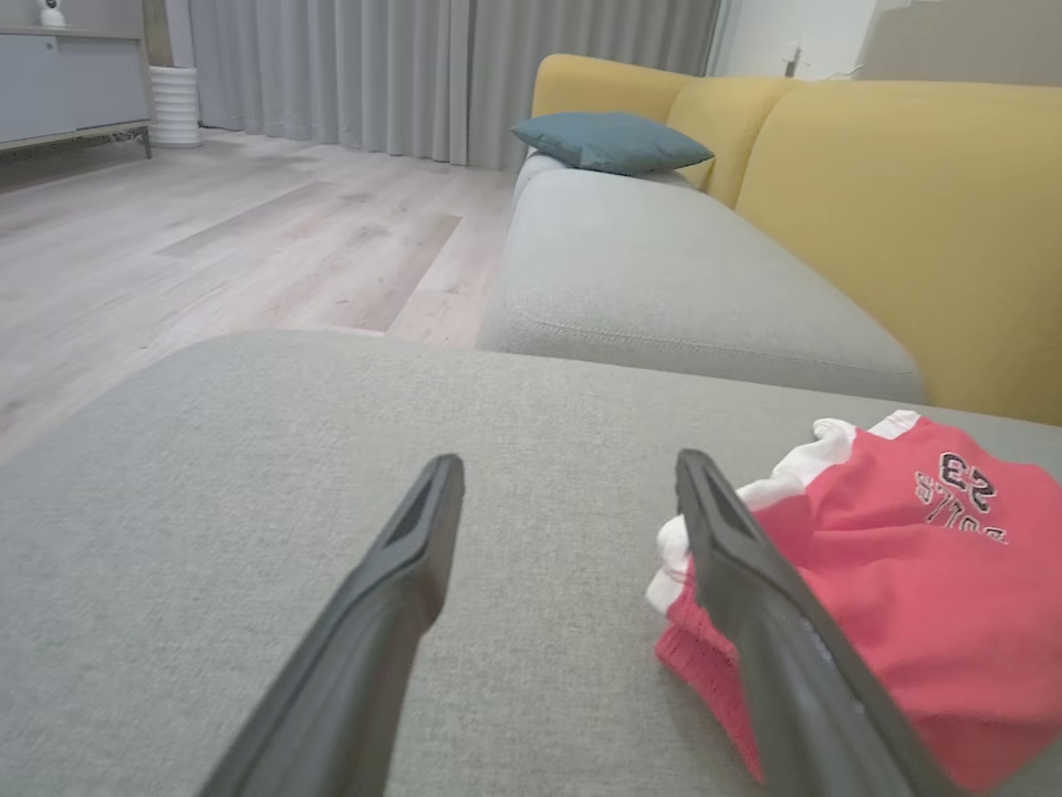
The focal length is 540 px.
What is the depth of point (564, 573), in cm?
24.3
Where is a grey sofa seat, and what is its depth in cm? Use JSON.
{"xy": [677, 277], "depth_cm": 71.3}
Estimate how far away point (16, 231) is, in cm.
145.1
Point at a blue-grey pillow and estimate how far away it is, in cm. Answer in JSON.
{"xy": [612, 142], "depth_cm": 155.4}
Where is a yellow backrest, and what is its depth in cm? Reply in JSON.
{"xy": [1019, 220], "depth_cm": 60.9}
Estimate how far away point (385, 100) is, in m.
3.27
